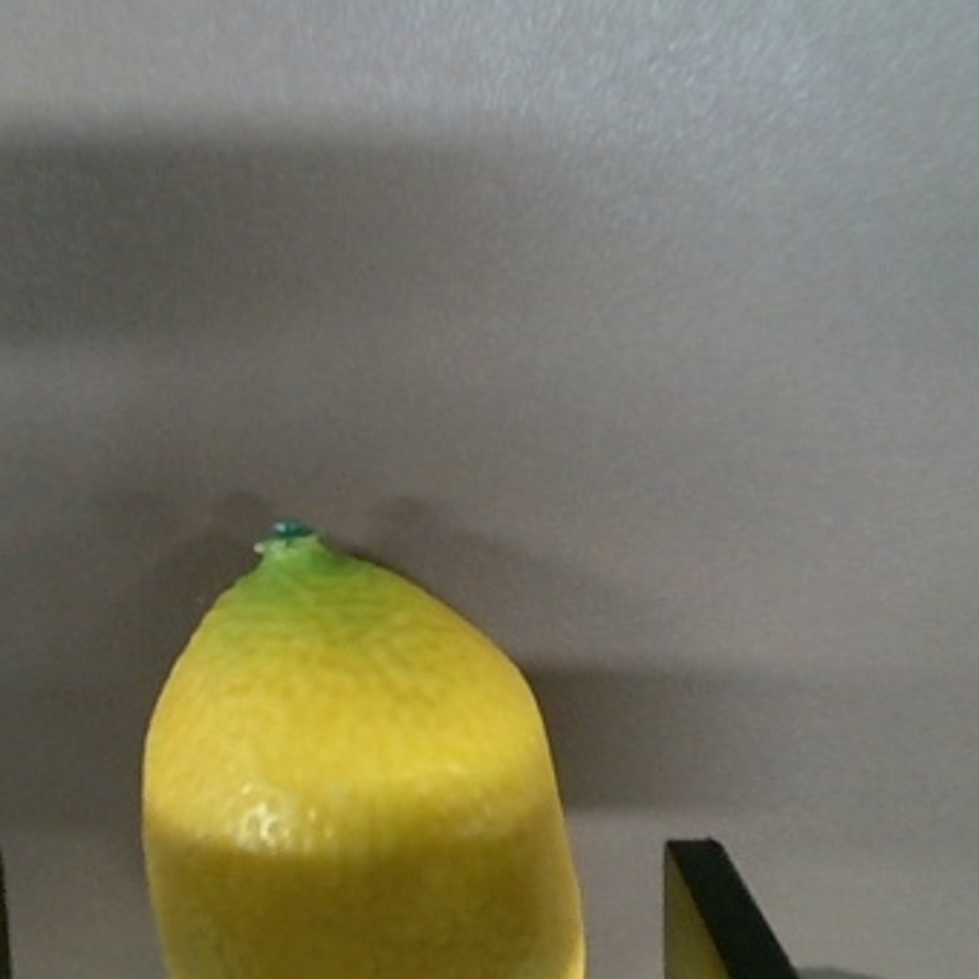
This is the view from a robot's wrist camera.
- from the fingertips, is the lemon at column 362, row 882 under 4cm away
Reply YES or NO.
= YES
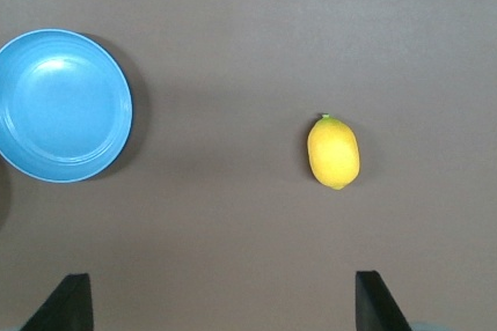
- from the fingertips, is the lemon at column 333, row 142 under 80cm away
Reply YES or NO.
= YES
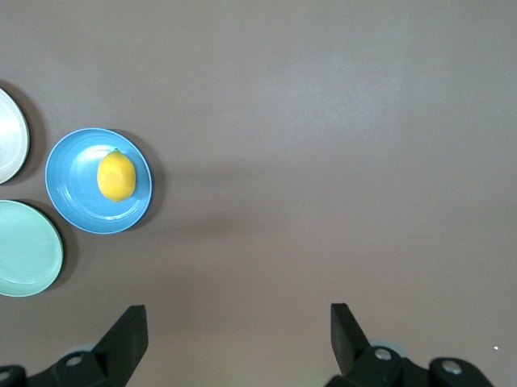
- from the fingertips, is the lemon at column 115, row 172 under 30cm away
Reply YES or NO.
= NO
